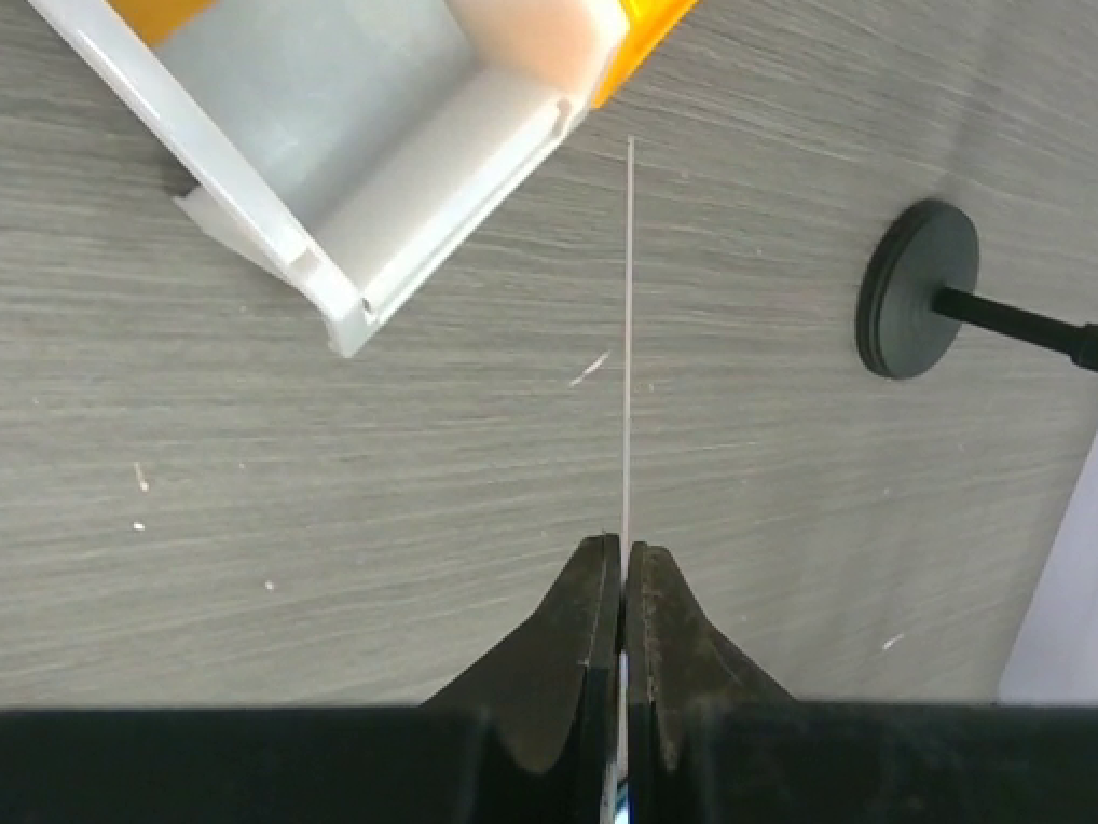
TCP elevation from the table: 0.21 m
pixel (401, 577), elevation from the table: 0.00 m
